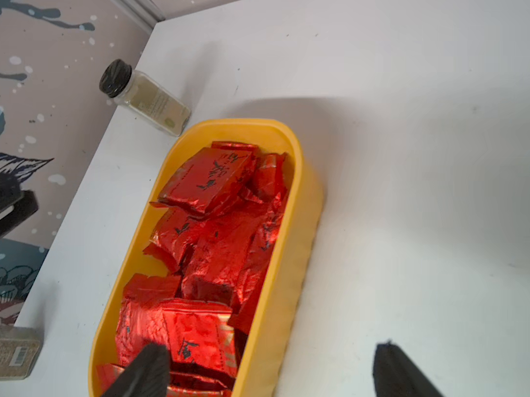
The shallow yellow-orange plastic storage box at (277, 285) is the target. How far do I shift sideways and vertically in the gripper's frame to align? 0.6 centimetres right; 7.1 centimetres down.
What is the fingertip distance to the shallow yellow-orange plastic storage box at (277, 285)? About 12.5 centimetres.
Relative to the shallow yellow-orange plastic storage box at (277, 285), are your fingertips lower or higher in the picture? Lower.
